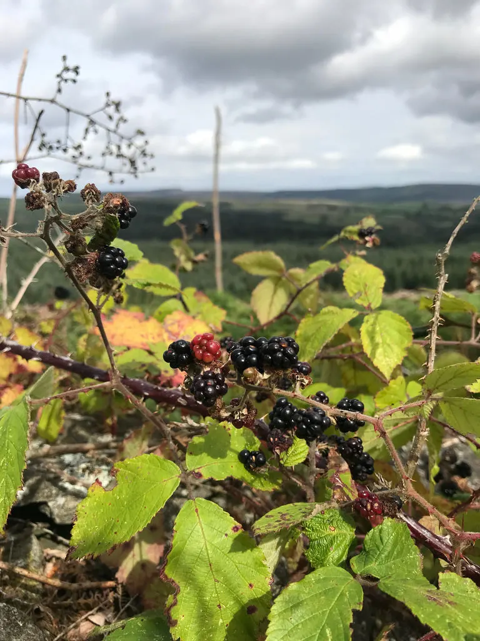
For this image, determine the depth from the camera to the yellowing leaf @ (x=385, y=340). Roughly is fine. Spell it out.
Three hundred forty-two millimetres

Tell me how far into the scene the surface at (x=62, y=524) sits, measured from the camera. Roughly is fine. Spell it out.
Three hundred sixty-four millimetres

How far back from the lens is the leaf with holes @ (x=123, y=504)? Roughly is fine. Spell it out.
Two hundred fifty-two millimetres

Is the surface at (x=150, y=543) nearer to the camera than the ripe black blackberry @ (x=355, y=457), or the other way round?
The ripe black blackberry @ (x=355, y=457)

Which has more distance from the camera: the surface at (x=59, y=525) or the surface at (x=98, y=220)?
The surface at (x=59, y=525)

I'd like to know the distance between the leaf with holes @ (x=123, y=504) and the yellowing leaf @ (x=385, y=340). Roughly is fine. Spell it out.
One hundred eighty-five millimetres

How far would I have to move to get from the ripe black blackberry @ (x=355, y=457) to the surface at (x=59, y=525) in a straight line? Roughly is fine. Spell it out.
Two hundred thirteen millimetres

